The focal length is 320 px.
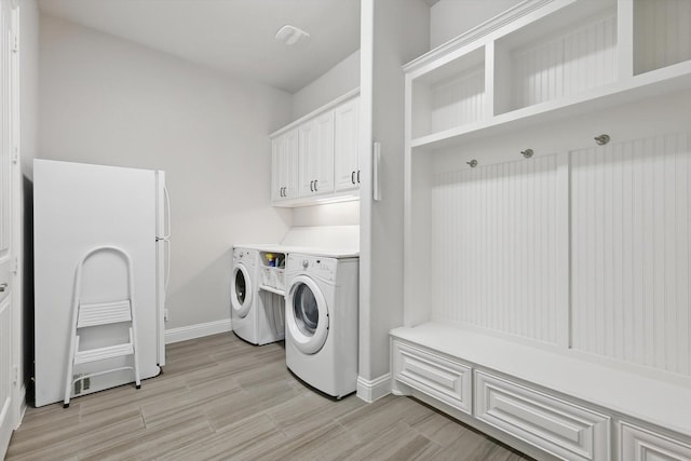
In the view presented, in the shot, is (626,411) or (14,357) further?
(14,357)

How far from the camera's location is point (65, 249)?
6.84 feet

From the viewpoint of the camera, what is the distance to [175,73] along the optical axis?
3.22 metres

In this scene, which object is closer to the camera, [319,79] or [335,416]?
[335,416]

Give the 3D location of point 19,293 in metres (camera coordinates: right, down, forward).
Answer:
(-1.89, 0.36, 1.86)

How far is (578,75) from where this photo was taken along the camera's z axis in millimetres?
1757

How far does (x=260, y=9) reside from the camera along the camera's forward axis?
2561 millimetres

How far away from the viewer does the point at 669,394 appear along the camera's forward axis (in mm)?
1365

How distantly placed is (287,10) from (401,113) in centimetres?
130

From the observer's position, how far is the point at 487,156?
2.13m

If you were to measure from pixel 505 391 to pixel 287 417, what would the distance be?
1.23 m

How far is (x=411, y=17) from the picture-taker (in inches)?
93.6

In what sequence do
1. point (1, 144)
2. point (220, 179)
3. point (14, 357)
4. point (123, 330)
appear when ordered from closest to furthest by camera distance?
point (1, 144) → point (14, 357) → point (123, 330) → point (220, 179)

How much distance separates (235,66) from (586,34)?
306 cm

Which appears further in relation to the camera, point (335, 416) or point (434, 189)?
point (434, 189)

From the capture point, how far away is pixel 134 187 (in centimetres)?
232

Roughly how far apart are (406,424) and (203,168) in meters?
2.98

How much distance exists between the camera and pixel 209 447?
1649 millimetres

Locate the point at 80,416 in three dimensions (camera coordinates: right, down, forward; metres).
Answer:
(-1.58, 1.11, 1.91)

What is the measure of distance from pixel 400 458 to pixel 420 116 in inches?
83.7

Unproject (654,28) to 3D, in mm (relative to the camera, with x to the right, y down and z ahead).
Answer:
(1456, -950, 1510)

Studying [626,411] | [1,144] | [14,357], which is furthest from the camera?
[14,357]

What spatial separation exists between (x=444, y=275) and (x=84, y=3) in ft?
11.4
